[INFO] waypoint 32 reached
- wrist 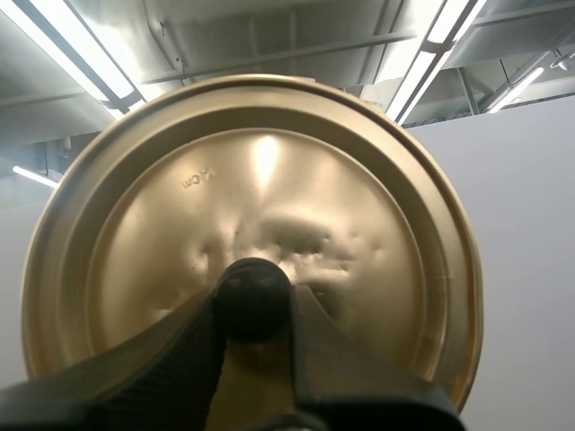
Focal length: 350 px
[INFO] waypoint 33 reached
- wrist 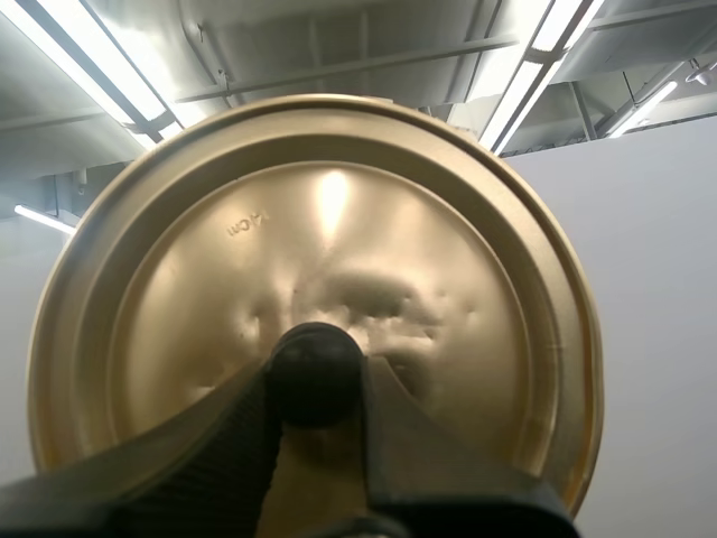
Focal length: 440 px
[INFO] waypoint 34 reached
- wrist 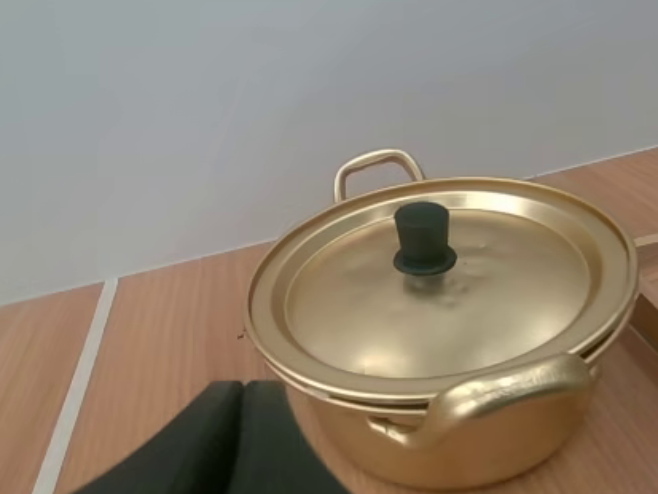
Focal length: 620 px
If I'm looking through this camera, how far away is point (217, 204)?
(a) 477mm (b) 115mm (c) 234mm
a
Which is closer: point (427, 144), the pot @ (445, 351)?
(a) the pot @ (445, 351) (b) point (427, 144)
a
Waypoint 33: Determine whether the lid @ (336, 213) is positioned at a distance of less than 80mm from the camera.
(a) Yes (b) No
b
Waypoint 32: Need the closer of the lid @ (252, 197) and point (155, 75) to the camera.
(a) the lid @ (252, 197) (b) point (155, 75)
a
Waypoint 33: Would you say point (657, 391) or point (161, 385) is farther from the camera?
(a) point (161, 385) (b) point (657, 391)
b
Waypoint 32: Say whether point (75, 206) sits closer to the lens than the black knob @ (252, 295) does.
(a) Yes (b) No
b
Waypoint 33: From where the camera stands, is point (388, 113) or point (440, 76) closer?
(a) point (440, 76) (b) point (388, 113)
b
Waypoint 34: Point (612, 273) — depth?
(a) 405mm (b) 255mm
b
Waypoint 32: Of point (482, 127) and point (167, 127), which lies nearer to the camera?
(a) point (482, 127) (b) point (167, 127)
b
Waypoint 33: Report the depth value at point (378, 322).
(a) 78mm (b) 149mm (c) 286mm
b
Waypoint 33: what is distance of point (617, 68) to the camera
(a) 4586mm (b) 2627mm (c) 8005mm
b
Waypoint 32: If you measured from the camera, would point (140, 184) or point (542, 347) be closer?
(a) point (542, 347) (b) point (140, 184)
b
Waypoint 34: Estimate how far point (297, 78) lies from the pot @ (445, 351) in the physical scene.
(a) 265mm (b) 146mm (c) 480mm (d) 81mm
a
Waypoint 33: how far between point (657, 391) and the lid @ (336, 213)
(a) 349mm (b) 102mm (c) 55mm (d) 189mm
a
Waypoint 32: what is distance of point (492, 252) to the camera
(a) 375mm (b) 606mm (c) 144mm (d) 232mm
a
